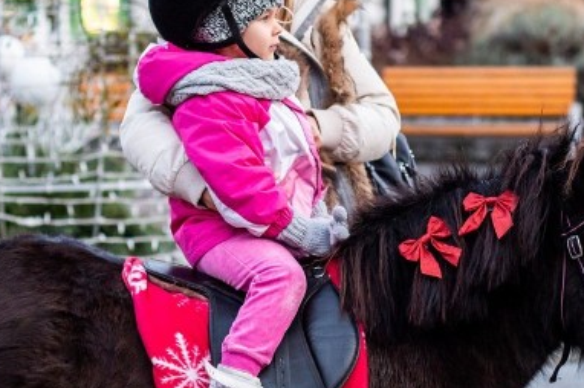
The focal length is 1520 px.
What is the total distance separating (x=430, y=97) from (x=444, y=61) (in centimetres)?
328

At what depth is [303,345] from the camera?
3425mm

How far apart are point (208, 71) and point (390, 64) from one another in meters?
16.2

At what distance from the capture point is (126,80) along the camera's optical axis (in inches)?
338

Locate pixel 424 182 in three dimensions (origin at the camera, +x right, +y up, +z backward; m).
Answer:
(0.31, 0.03, -3.60)

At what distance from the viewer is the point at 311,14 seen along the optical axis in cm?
438

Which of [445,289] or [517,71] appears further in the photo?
[517,71]

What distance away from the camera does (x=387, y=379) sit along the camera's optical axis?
3452 millimetres

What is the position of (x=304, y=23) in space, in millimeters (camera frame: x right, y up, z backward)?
(37, 490, -4366)

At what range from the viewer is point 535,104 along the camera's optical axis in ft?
52.6

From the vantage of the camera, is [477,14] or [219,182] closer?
[219,182]

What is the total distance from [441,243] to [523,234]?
0.63 ft

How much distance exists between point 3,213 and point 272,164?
434 cm

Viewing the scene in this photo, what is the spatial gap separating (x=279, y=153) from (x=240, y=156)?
233 mm

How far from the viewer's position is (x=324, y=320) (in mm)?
3454

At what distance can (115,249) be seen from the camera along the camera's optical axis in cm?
800

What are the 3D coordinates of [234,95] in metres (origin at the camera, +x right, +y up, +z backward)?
(-0.13, 0.23, -3.48)

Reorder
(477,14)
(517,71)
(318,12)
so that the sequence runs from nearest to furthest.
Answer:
(318,12), (517,71), (477,14)

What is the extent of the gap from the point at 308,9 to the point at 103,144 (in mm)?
3736

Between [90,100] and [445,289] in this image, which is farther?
[90,100]

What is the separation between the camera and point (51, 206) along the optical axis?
8.02 metres

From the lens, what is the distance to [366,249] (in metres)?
3.52

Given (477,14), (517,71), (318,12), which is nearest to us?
(318,12)
